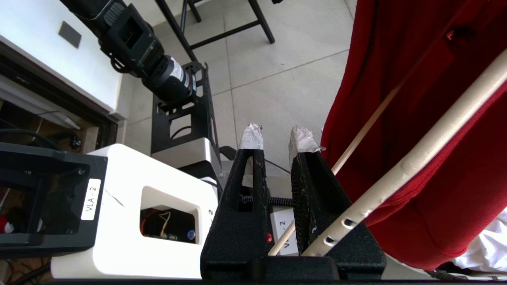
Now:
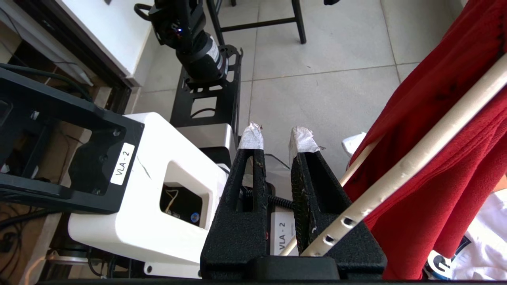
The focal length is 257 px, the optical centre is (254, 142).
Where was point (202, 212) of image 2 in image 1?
[196, 228]
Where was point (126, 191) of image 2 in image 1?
[99, 225]
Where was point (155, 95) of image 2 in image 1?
[141, 124]
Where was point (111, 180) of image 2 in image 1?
[82, 217]
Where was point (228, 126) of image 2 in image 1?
[205, 139]
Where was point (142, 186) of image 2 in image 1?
[117, 216]
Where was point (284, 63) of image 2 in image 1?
[258, 66]
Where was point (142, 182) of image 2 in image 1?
[116, 213]
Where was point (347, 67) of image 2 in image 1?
[318, 56]
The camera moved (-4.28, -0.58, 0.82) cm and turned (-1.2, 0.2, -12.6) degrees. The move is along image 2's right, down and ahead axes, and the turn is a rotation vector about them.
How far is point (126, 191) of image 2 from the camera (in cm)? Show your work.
Same point in image 1: (99, 225)
Lens distortion: small
Without the rotation = (99, 225) rotated by (1.2, -0.2, 12.6) degrees = (85, 184)
Disparity in x = 85 − 126 = -41 px
Pixels from centre = 85 − 254 = -169 px
Depth = (focal length × move right − pixels from centre × move ahead) ÷ disparity = (257 × (-4.28) − (-169) × 0.82) ÷ (-41) = (-1099.96 − (-138.58)) ÷ (-41) = -961.38 ÷ (-41) = 23.4 cm
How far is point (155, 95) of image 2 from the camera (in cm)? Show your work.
Same point in image 1: (141, 124)
Lens distortion: small
Without the rotation = (141, 124) rotated by (1.2, -0.2, 12.6) degrees = (147, 94)
Disparity in x = 147 − 155 = -8 px, too small to triangulate
Estimated depth ≈ 129.7 cm
